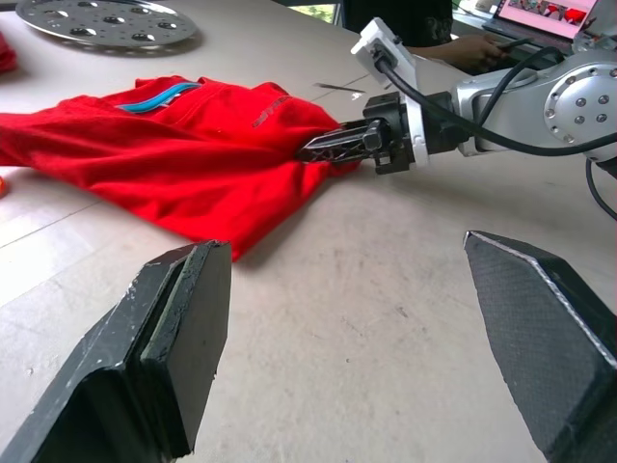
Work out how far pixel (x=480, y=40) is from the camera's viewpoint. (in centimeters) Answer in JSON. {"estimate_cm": 104.1}
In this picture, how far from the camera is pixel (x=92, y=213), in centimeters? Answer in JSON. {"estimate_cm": 23.4}
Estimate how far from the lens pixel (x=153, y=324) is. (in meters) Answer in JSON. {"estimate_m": 0.064}
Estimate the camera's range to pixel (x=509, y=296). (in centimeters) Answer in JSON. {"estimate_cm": 8.1}
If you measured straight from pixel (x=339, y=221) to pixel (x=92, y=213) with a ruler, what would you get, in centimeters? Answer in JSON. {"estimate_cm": 16.2}
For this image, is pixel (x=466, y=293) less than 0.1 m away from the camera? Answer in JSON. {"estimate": false}
